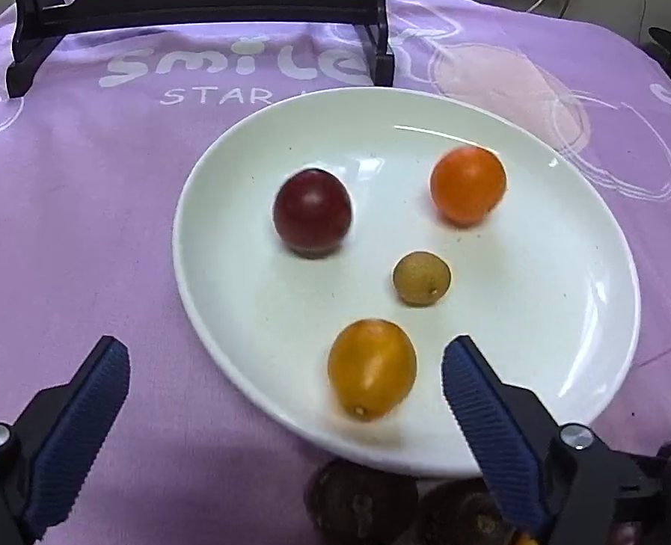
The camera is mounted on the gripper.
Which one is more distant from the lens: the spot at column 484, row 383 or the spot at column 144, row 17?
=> spot at column 144, row 17
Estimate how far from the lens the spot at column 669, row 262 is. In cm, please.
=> 27.8
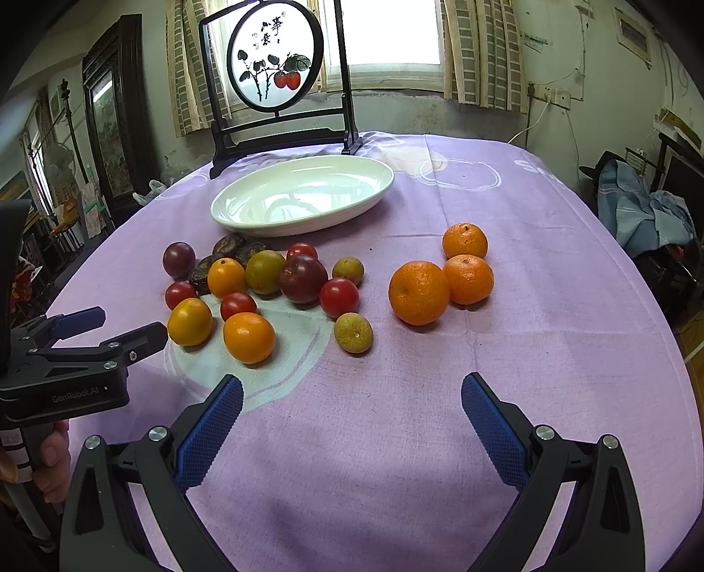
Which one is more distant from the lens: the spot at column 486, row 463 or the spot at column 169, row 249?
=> spot at column 169, row 249
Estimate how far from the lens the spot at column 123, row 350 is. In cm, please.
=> 10.2
